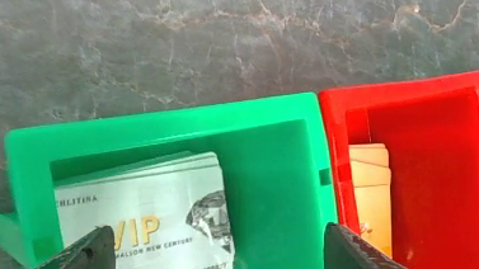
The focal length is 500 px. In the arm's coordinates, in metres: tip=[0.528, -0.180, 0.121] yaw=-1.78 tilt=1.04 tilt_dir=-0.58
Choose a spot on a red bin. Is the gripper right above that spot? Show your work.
Red bin: at (433, 123)
Where the gripper would land: (121, 232)
Offset right in the image ≈ 0.174 m
Offset up in the image ≈ 0.060 m
Image right, in the arm's axes = (cos(yaw), sin(yaw)) = (cos(-1.78), sin(-1.78)) = (-0.208, -0.978)
Image up, in the arm's axes = (-sin(yaw), cos(yaw)) = (0.978, -0.208)
Move = offset right · image right + offset up · image up = 0.174 · (-0.208, -0.978) + 0.060 · (0.978, -0.208) = (0.022, -0.183) m
New position = tip + move = (0.528, -0.180) + (0.022, -0.183) = (0.550, -0.363) m
Distance to move = √(0.022² + (-0.183)²) = 0.184 m
Lined up (within 0.02 m)? 0.184 ≥ 0.02, so no
